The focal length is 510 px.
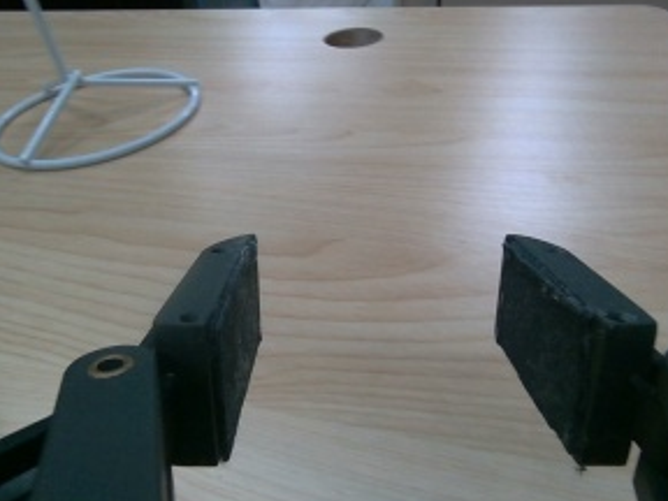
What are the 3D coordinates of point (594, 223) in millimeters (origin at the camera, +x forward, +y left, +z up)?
(219, -114, 12)

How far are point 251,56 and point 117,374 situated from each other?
0.382 metres

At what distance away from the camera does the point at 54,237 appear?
9.51 inches

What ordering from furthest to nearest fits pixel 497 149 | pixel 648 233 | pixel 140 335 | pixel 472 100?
pixel 472 100 → pixel 497 149 → pixel 648 233 → pixel 140 335

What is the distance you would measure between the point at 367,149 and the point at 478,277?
4.34 inches

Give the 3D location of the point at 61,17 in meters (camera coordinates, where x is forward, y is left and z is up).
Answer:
(0.546, 0.296, 0.254)

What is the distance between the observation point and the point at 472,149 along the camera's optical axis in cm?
27.1

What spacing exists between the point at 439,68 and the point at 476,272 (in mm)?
206

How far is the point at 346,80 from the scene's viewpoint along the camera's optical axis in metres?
0.354

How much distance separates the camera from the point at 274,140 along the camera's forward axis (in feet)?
0.968

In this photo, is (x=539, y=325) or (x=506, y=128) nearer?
(x=539, y=325)

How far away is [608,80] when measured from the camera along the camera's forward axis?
0.321 m

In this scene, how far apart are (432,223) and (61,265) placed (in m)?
0.167

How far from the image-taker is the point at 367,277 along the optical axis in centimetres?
20.5

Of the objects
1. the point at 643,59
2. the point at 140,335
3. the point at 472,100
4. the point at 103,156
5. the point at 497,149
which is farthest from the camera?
the point at 643,59

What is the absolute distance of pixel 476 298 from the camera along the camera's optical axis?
19.2cm

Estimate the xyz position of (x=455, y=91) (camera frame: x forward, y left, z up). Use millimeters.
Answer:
(325, -79, 103)

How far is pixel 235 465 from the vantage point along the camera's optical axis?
0.494ft

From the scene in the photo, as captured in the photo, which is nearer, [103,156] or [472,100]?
[103,156]

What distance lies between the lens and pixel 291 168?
0.270 metres

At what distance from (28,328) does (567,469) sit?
197 mm

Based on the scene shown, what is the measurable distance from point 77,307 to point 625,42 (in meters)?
0.396

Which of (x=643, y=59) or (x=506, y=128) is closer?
(x=506, y=128)
